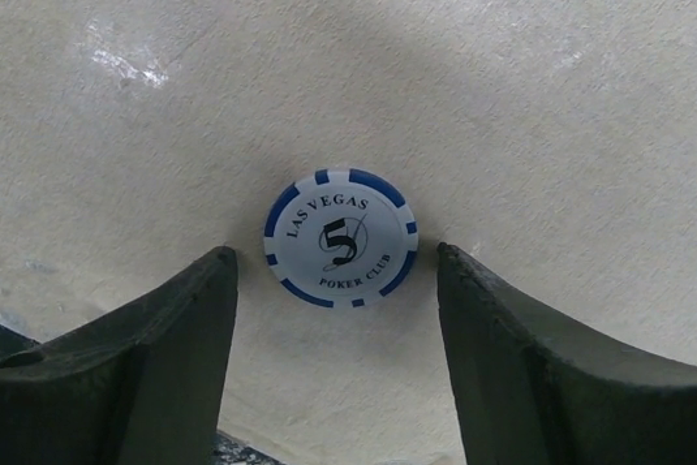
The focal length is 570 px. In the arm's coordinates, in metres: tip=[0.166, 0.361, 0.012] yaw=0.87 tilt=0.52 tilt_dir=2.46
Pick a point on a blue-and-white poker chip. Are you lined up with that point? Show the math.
Blue-and-white poker chip: at (339, 227)
Going straight down, the gripper lands at: (337, 260)
Offset right in the picture ≈ 0.001 m
Offset up in the picture ≈ 0.010 m
Picture right, in the arm's axes = (cos(yaw), sin(yaw)) = (cos(0.87), sin(0.87)) = (0.645, 0.764)
Picture up, in the arm's axes = (-sin(yaw), cos(yaw)) = (-0.764, 0.645)
Move = offset right × picture right + offset up × picture up = 0.001 × (0.645, 0.764) + 0.010 × (-0.764, 0.645) = (-0.007, 0.007) m
Target = tip + move = (0.166, 0.361) + (-0.007, 0.007) = (0.159, 0.368) m
Distance to move = √((-0.007)² + 0.007²) = 0.010 m
Lined up (within 0.02 m)? 0.010 < 0.02, so yes
